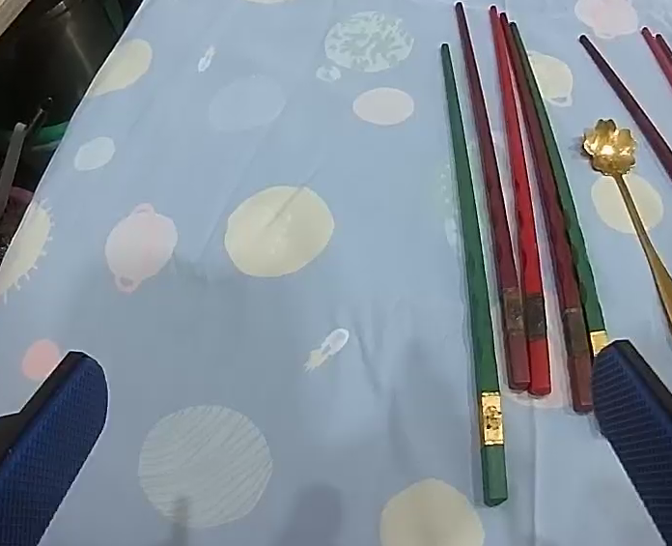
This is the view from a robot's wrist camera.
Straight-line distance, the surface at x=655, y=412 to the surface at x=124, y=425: 18.4 centimeters.
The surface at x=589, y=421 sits 19.4 centimeters from the camera.
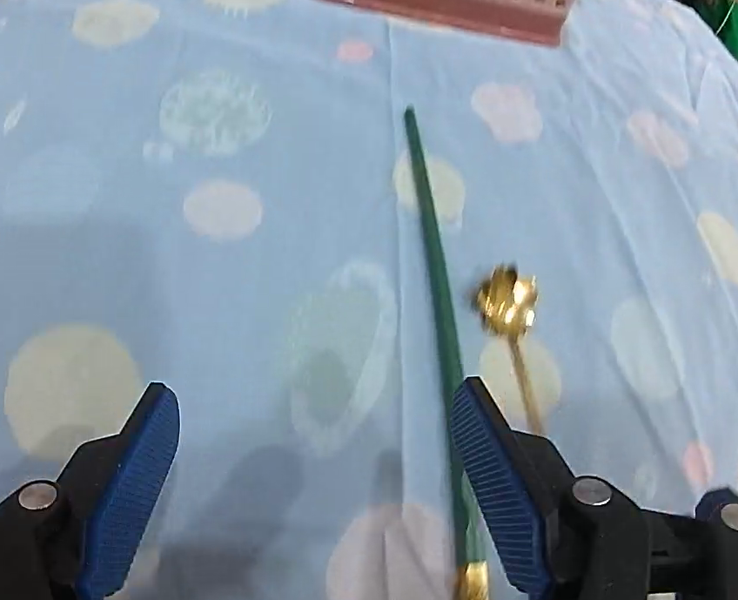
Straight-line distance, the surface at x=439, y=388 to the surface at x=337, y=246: 6.5 centimeters.
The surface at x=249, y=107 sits 22.5 centimeters from the camera.
